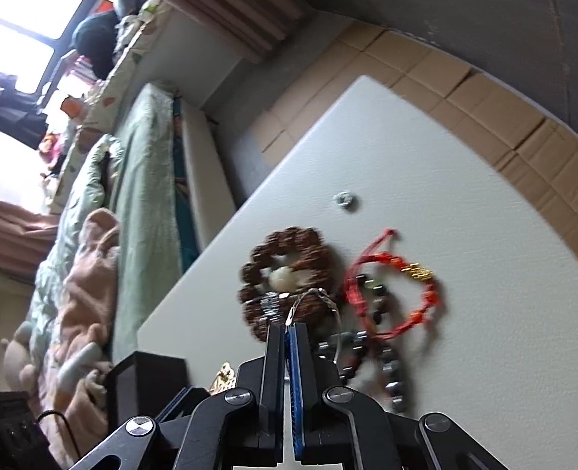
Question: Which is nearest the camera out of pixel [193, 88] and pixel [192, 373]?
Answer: pixel [192, 373]

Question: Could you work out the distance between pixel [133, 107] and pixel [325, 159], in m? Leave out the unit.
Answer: 1.4

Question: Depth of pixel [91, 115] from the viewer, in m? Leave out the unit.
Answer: 1.4

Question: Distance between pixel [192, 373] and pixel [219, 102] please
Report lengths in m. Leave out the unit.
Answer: 1.6

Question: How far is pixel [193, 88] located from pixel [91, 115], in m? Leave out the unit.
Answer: 0.6

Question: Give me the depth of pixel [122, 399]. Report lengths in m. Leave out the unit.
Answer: 0.3

